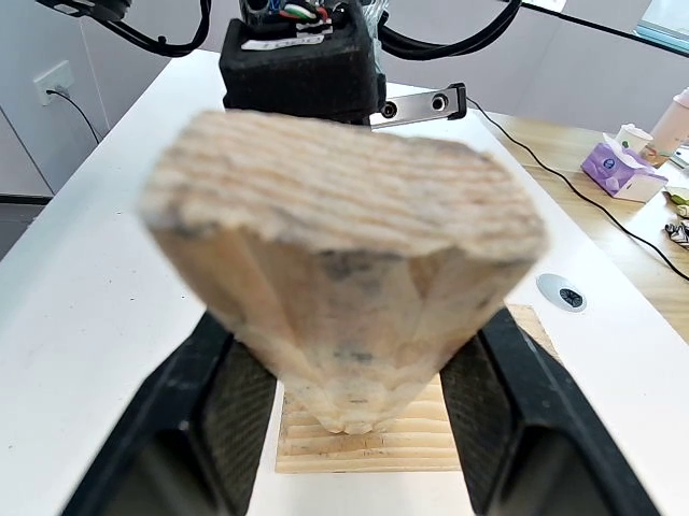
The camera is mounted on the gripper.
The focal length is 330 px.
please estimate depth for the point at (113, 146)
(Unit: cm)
I'd say 42.9 cm.
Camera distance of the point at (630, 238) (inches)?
The depth is 19.9 in.
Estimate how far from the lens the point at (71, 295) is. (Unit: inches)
Maybe 10.4 in.
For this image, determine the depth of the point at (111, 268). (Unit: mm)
290 mm.
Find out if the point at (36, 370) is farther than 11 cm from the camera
Yes.
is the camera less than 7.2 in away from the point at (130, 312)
No.
